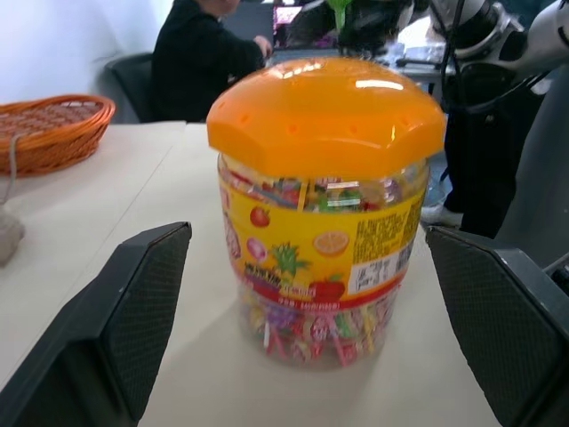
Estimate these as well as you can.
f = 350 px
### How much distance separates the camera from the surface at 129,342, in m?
0.063

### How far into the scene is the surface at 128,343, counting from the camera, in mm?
63

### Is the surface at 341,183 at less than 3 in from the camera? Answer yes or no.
No.

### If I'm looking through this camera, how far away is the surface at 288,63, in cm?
19.0

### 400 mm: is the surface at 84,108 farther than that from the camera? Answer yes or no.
Yes.

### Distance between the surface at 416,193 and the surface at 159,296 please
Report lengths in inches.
5.2

